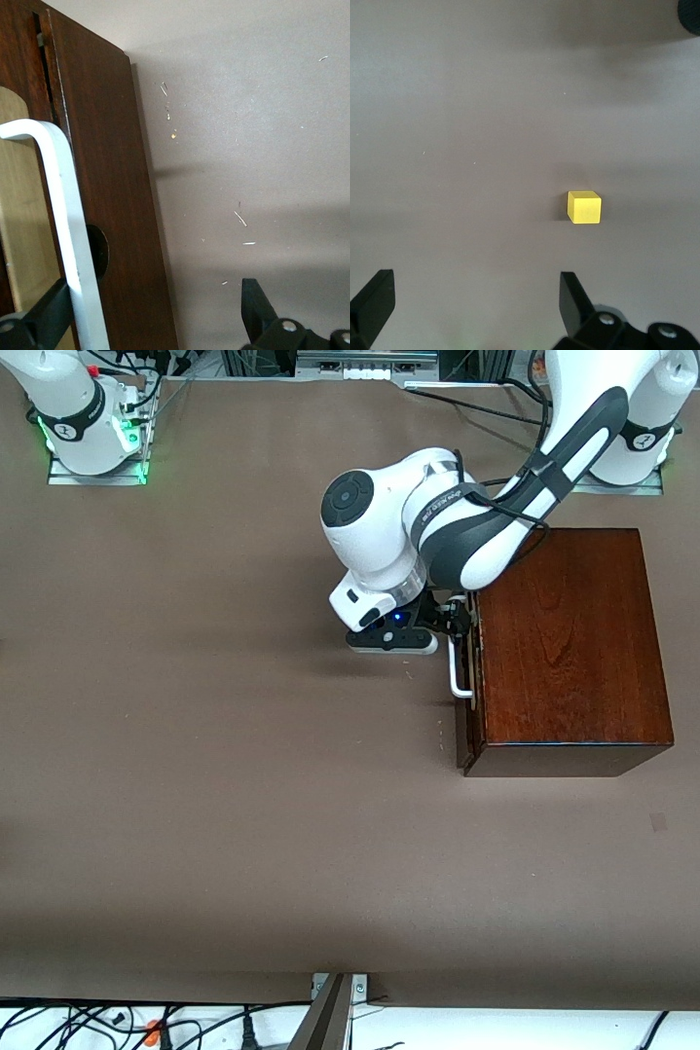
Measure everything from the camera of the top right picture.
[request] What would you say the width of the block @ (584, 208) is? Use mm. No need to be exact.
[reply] About 63 mm across.
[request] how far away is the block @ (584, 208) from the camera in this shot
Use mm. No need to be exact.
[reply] About 513 mm from the camera.
